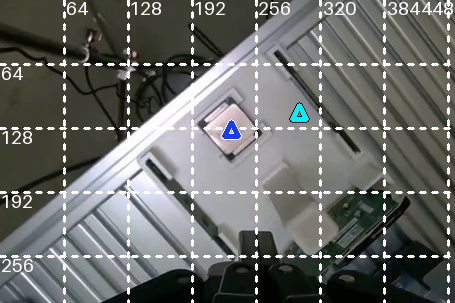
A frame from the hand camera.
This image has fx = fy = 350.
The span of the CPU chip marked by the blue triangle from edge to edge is 52 mm.
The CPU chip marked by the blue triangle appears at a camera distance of 358 mm.
